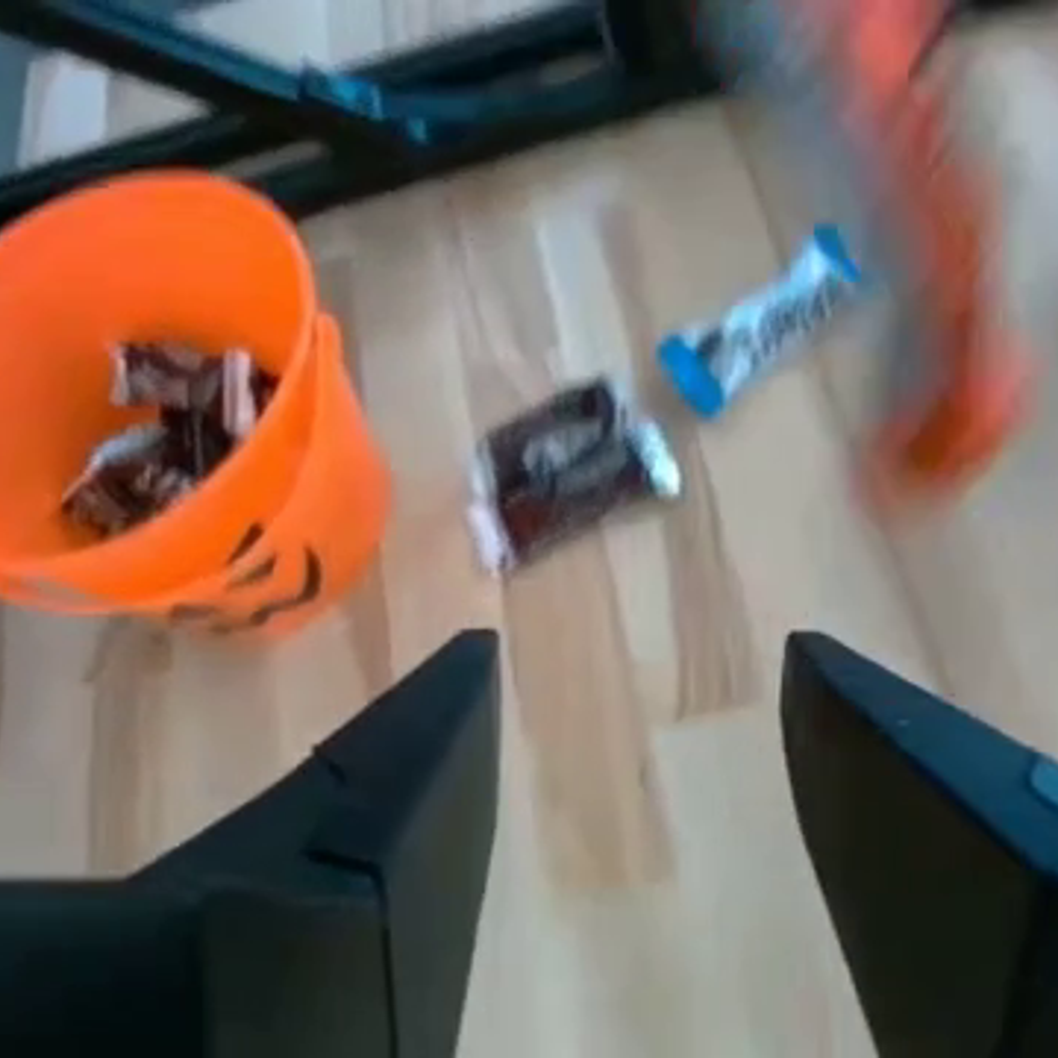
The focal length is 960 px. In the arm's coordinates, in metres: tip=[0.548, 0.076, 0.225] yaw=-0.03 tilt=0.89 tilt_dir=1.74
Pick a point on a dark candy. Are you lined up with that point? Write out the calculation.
Dark candy: at (577, 471)
Going straight down, the gripper lands at: (773, 919)
Gap right in the image ≈ -0.057 m
Gap up in the image ≈ 0.155 m
Image right, in the arm's axes = (cos(yaw), sin(yaw)) = (cos(-0.03), sin(-0.03)) = (1.000, -0.030)
Image up, in the arm's axes = (-sin(yaw), cos(yaw)) = (0.030, 1.000)
Move = gap right · image right + gap up · image up = -0.057 · (1.000, -0.030) + 0.155 · (0.030, 1.000) = (-0.052, 0.157) m
New position = tip + move = (0.548, 0.076) + (-0.052, 0.157) = (0.496, 0.233) m
Length of the move = √((-0.052)² + 0.157²) = 0.165 m
Lined up (within 0.02 m)? 0.165 ≥ 0.02, so no
